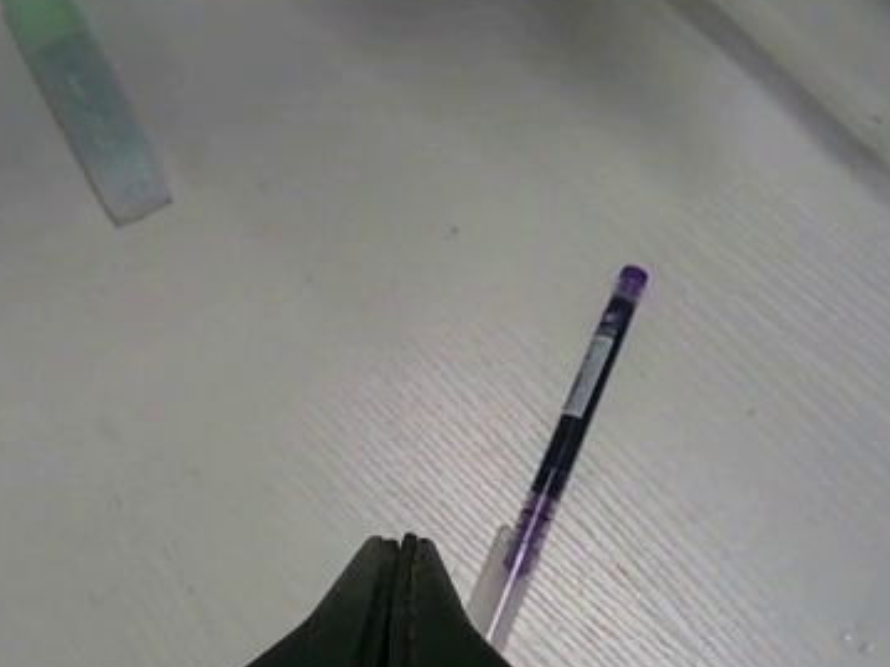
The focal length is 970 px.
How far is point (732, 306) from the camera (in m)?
0.326
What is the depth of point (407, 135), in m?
0.351
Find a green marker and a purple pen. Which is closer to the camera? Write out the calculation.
Green marker: at (70, 68), depth ≈ 36.4 cm
Purple pen: at (516, 554), depth ≈ 29.7 cm
Depths: 29.7 < 36.4
Answer: purple pen
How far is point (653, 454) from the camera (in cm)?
31.0
